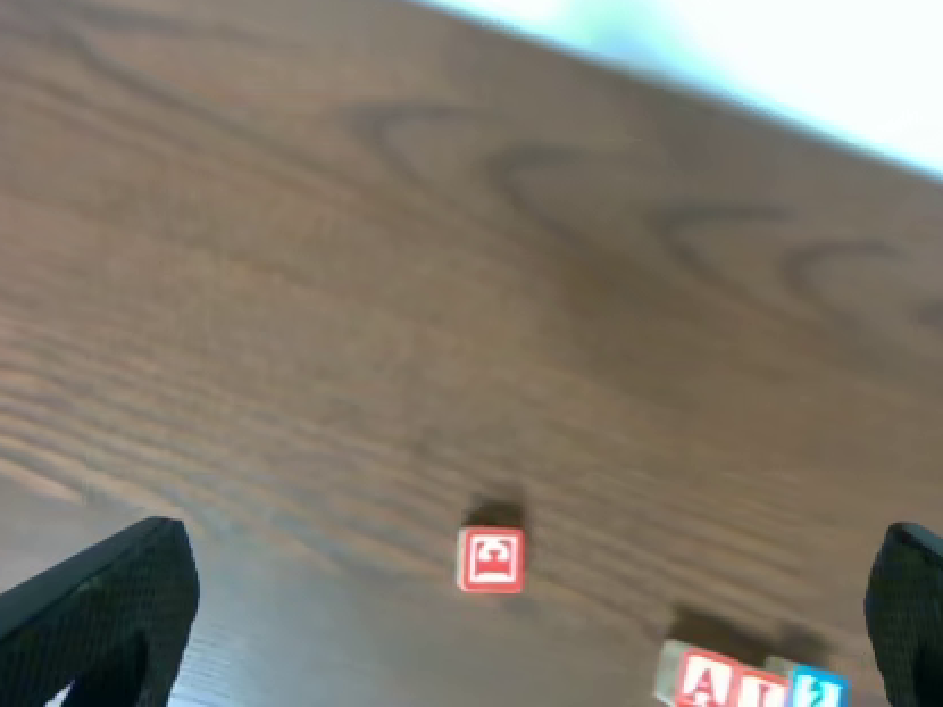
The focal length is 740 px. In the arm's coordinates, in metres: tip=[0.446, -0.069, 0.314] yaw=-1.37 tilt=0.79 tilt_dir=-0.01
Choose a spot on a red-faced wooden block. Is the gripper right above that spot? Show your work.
Red-faced wooden block: at (491, 558)
Where the gripper would land: (391, 541)
Offset right in the image ≈ 0.050 m
Offset up in the image ≈ -0.007 m
Image right, in the arm's axes = (cos(yaw), sin(yaw)) = (cos(-1.37), sin(-1.37)) = (0.199, -0.980)
Image up, in the arm's axes = (-sin(yaw), cos(yaw)) = (0.980, 0.199)
Move = offset right × image right + offset up × image up = 0.050 × (0.199, -0.980) + (-0.007) × (0.980, 0.199) = (0.003, -0.050) m
Goal = tip + move = (0.446, -0.069) + (0.003, -0.050) = (0.449, -0.119) m
Length of the move = √(0.003² + (-0.050)²) = 0.050 m
Lined up (within 0.02 m)? 0.050 ≥ 0.02, so no
